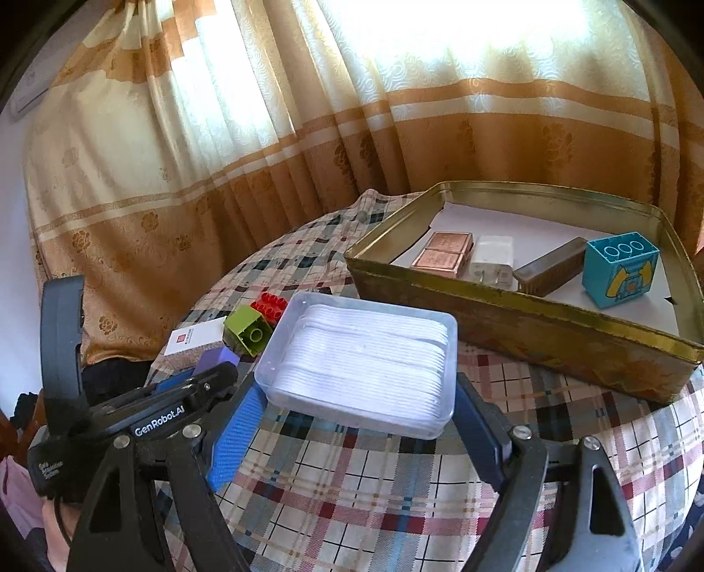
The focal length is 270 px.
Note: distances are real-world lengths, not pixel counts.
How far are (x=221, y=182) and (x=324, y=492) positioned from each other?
1219mm

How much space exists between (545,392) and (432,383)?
95 millimetres

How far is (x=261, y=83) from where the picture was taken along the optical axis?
1.699ft

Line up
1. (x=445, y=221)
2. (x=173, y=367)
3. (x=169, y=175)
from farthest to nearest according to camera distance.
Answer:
(x=169, y=175) > (x=445, y=221) > (x=173, y=367)

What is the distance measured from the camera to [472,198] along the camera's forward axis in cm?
29.9

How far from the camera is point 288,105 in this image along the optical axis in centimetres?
56.3

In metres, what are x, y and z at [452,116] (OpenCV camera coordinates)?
(0.190, -0.366, 0.412)

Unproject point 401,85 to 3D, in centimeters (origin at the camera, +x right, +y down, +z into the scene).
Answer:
(8.7, -41.1, 38.1)

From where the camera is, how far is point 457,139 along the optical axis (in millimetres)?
440

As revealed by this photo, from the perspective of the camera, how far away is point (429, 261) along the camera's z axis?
226mm

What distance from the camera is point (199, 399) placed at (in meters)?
0.13

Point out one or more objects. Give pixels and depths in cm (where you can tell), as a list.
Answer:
- teal block (618, 275)
- brass-coloured tin (528, 326): 13.0 cm

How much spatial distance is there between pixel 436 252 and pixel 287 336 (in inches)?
6.59

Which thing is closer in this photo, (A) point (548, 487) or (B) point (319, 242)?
(A) point (548, 487)

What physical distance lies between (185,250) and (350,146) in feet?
2.82

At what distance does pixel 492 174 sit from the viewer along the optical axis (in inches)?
15.99

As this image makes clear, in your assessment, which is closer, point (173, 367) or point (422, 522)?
point (422, 522)

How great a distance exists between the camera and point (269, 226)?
0.96 m
